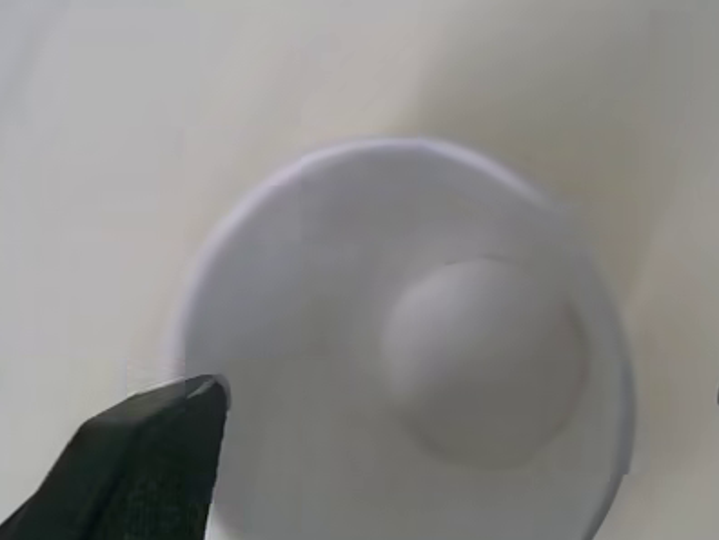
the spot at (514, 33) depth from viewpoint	196 millimeters.
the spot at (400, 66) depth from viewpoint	208 millimeters.
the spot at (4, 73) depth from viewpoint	264 millimeters.
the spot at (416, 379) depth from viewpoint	178 millimeters.
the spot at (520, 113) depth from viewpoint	194 millimeters.
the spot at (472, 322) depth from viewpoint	179 millimeters.
